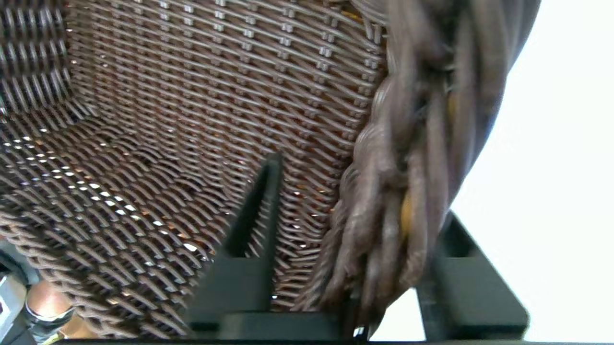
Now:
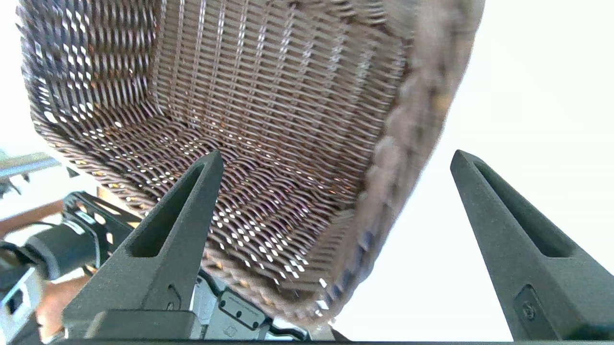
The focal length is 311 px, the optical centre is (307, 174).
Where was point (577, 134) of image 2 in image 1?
out of view
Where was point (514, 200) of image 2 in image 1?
on the gripper
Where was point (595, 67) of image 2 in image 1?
out of view
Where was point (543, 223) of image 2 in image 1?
on the gripper
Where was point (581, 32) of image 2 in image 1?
out of view
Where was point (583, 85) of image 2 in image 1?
out of view
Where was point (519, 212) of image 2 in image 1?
on the gripper
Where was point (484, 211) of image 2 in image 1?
on the gripper
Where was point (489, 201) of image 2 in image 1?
on the gripper
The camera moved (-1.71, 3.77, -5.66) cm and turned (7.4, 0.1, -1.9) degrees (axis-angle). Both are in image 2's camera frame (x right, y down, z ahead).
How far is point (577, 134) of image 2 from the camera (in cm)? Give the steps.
In image 1: out of view, so can't triangulate
Depth by eye: about 25.3 cm
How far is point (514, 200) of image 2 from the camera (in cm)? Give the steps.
In image 1: it moves with the camera, so can't triangulate
Depth by eye: about 9.3 cm
